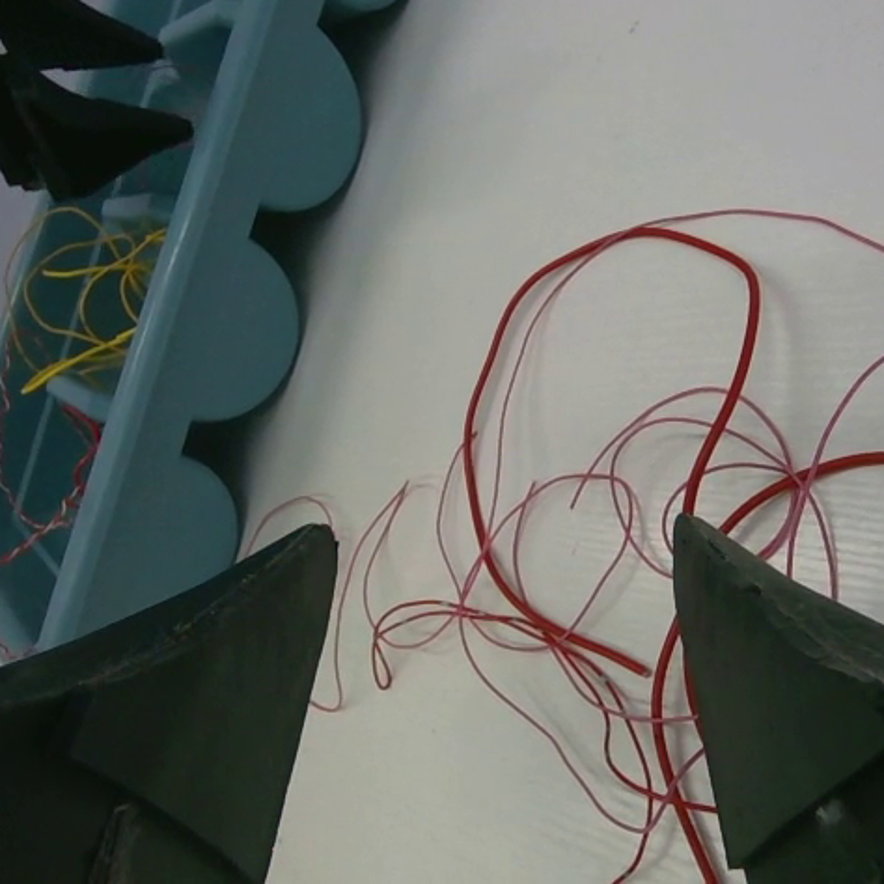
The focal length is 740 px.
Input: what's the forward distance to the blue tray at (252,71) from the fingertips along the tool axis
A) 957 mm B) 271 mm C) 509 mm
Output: B
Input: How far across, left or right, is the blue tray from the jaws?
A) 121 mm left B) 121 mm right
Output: A
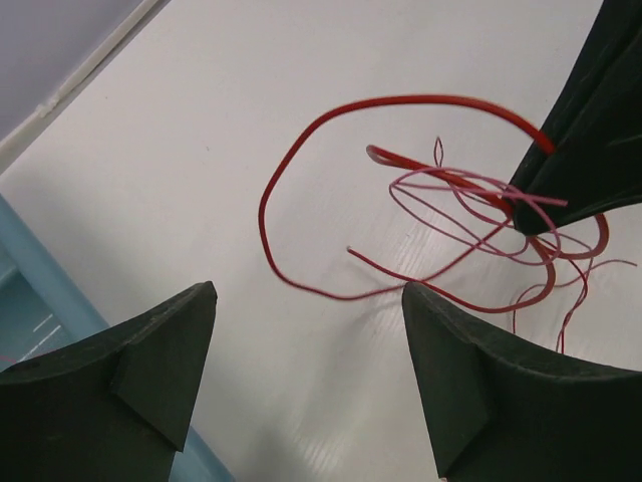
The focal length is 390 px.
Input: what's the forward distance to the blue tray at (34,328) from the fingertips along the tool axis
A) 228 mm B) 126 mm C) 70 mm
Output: C
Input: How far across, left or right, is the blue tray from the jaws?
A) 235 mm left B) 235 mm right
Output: A
